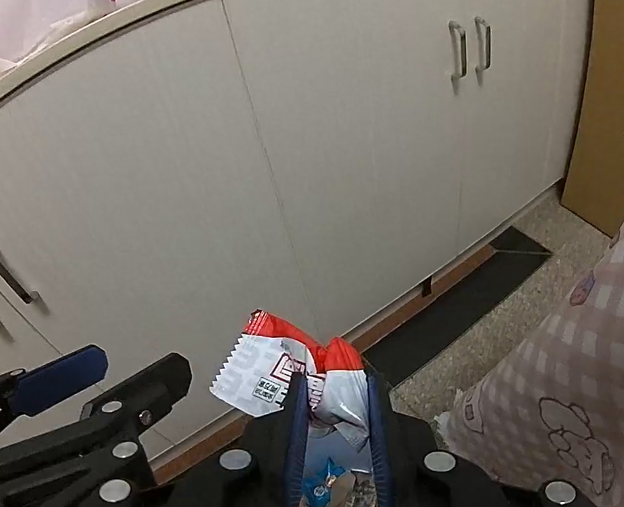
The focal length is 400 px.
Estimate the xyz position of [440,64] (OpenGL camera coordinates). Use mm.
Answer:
(197, 306, -558)

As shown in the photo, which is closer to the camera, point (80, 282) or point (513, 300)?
point (80, 282)

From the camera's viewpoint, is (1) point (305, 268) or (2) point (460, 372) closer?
(1) point (305, 268)

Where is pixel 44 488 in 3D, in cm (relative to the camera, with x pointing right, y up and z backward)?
(-6.5, -5.3, -6.5)

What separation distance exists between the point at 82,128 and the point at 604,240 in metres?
1.246

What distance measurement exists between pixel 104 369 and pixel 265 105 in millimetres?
369

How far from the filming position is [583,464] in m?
0.181

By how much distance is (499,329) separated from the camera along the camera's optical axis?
83.3 centimetres

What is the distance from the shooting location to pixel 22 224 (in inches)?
13.94

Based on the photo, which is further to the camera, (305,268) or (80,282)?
(305,268)

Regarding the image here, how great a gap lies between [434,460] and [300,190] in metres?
0.503

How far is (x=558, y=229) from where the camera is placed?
1008 millimetres

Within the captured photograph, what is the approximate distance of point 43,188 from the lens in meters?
0.352

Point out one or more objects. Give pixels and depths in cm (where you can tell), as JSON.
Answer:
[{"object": "red-and-white snack wrapper", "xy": [288, 376]}, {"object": "white cabinet", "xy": [208, 161], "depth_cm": 45.5}]

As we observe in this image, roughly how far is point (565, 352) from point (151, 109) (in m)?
0.423

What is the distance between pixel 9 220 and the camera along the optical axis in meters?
0.341

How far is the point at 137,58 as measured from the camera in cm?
34.2

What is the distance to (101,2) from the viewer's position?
43.0 cm
